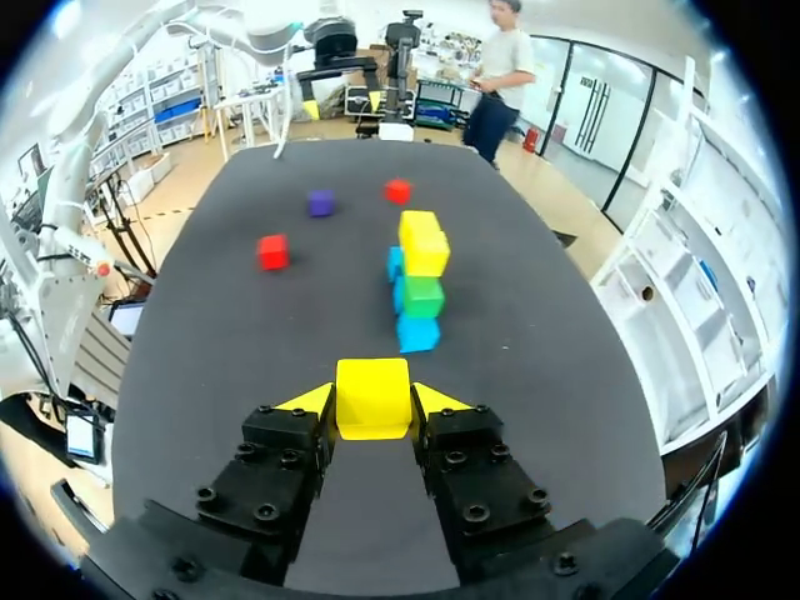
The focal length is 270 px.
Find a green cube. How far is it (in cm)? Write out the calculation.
Position in the image: (423, 299)
Edges: (404, 296), (444, 298)
Size in pixels = sqrt((444 - 404)^2 + (298 - 296)^2) = 40 px
True size: about 3.4 cm
Depth = focal length * true size / size in pixels = 270 * 3.4 / 40 = 22.9 cm
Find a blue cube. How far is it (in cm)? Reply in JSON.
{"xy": [418, 334], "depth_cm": 23.5}
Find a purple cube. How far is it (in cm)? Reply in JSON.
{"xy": [320, 200], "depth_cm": 36.2}
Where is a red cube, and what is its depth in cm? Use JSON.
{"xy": [273, 246], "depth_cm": 28.8}
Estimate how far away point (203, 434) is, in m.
0.171
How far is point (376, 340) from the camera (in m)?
0.257
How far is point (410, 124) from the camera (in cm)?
319.1
